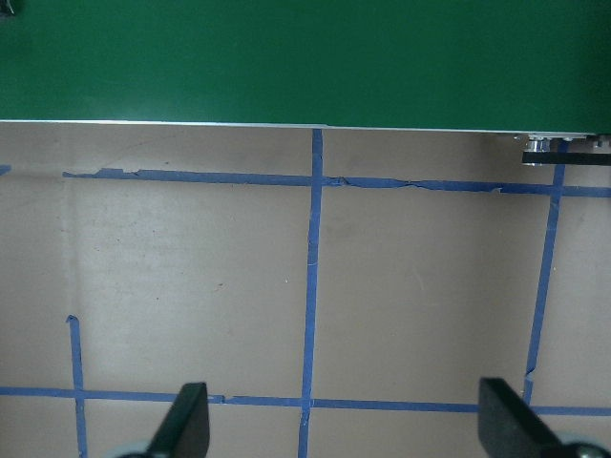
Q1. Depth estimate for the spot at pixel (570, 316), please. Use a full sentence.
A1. Relative to the camera, the spot at pixel (570, 316) sits at a depth of 45.7cm.

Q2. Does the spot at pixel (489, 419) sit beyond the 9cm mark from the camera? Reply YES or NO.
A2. YES

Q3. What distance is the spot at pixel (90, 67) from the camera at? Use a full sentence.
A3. The camera is separated from the spot at pixel (90, 67) by 34.5cm.

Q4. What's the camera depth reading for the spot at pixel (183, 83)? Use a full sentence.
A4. The estimated depth of the spot at pixel (183, 83) from the camera is 34.7cm.

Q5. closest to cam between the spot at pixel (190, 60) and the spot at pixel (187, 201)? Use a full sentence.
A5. Between the spot at pixel (190, 60) and the spot at pixel (187, 201), the one closer to the camera is the spot at pixel (190, 60).

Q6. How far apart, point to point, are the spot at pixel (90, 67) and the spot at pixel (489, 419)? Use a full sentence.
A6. Between the spot at pixel (90, 67) and the spot at pixel (489, 419), the distance is 36.1cm.

